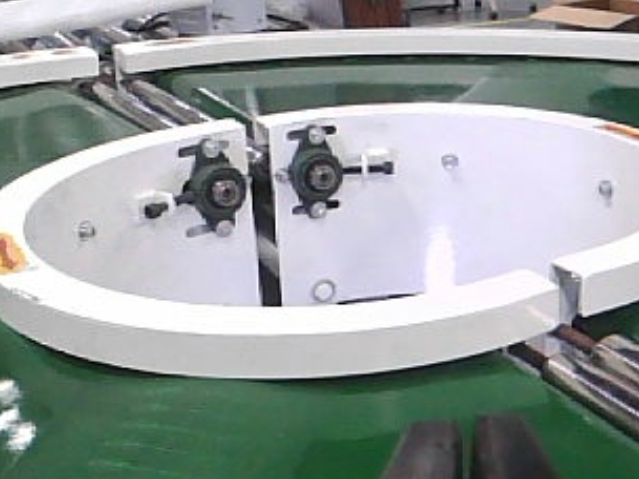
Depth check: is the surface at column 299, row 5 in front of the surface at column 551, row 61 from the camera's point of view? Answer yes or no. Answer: no
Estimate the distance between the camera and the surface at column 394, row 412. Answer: approximately 62.9 cm
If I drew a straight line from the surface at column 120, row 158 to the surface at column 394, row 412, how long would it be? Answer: approximately 52.3 cm
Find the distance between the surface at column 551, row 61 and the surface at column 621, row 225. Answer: approximately 66.6 cm
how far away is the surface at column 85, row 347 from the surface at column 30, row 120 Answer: approximately 73.5 cm
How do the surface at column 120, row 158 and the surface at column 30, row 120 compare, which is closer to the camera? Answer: the surface at column 120, row 158
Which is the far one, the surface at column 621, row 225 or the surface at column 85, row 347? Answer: the surface at column 621, row 225
